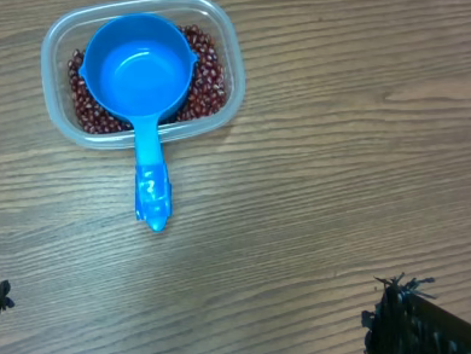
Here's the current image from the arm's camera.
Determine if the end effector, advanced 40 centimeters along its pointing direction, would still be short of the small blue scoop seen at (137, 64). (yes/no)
No
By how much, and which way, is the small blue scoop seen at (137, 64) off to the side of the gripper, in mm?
49 millimeters left to line up with the small blue scoop seen at (137, 64).
